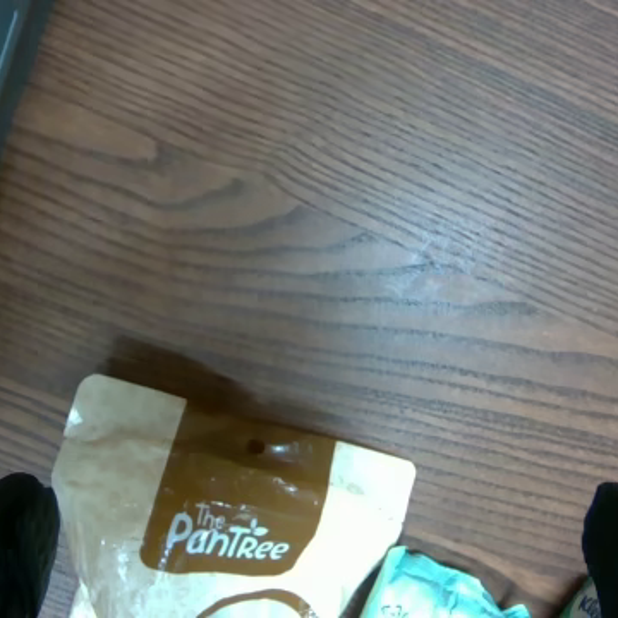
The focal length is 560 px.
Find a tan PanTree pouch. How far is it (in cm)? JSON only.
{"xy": [234, 514], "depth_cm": 22.6}
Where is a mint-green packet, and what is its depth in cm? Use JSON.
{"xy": [421, 589], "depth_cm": 25.4}
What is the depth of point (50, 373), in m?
0.249
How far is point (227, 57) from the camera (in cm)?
24.1
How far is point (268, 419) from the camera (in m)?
0.258
